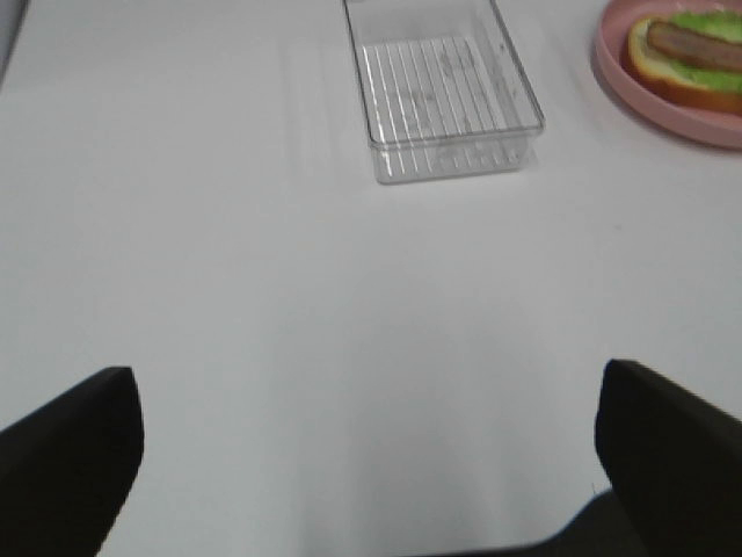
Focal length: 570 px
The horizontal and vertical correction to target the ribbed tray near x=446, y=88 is 77 millimeters to the right and 27 millimeters up.
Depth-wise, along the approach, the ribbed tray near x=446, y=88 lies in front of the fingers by 435 millimeters.
